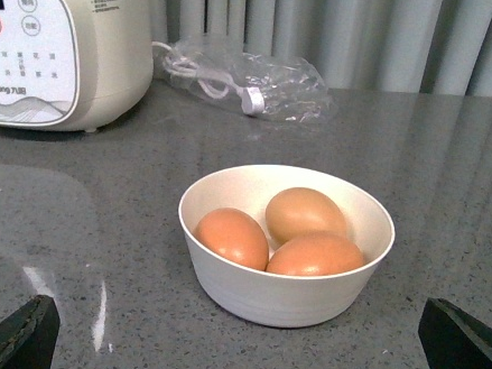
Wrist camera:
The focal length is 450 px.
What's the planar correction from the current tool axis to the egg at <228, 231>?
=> 0.4 in to the right, then 2.5 in down.
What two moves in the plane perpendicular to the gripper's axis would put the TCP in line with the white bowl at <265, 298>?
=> 1.0 in to the right, then 3.0 in down.
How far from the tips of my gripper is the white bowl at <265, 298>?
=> 4.7 in.
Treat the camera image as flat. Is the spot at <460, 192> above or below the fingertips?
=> Above.
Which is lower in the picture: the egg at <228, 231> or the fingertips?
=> The fingertips.
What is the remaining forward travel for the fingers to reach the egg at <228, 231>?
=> 5.2 in.
